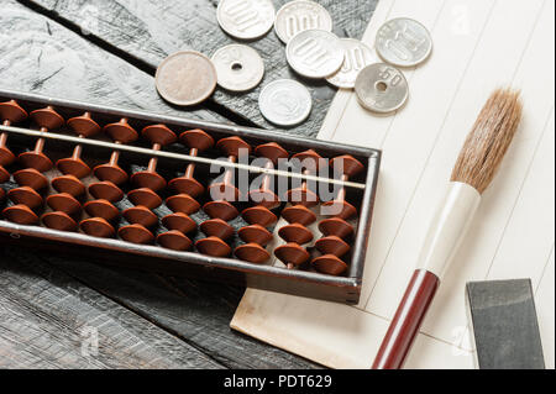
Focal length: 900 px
true width of the japanese coin at (185, 78) (cm) ... 2
the brush bristle at (488, 140) max extent (cm) ... 3
the brush bristle at (488, 140) distance from viewpoint (cm) ... 30
